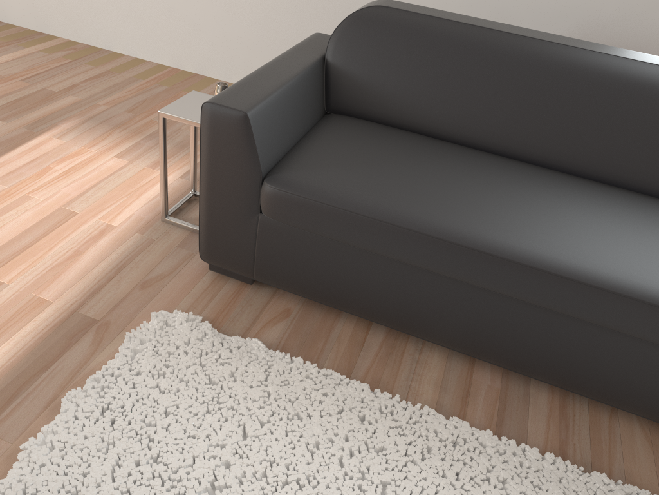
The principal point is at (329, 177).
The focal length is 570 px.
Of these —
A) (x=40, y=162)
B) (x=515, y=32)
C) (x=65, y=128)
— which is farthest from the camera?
(x=65, y=128)

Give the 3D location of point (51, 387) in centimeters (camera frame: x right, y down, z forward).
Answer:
(-74, 56, 151)

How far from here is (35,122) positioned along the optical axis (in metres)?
2.74

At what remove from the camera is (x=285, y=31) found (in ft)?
10.6

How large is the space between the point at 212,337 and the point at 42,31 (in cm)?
303

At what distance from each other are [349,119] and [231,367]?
961 mm

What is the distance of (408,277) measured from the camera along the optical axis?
5.46ft

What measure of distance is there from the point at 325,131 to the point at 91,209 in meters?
0.98

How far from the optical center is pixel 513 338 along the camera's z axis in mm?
1628

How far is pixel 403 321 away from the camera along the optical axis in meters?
1.74

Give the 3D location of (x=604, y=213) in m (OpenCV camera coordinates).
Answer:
(0.84, 0.11, 1.73)

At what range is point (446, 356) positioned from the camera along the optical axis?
1.79m

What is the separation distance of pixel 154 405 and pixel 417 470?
69 centimetres

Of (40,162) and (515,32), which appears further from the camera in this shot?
(40,162)

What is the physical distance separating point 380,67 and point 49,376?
4.70 feet

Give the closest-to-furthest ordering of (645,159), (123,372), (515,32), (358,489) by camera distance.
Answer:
1. (358,489)
2. (123,372)
3. (645,159)
4. (515,32)

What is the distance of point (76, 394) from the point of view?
1475 millimetres

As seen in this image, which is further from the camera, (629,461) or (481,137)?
(481,137)

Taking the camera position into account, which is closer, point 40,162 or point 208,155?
point 208,155

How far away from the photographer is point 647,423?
1661 mm

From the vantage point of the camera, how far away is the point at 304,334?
1788mm

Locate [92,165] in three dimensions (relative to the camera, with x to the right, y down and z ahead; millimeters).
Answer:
(-1038, -53, 2480)

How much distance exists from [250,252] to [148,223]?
0.56m
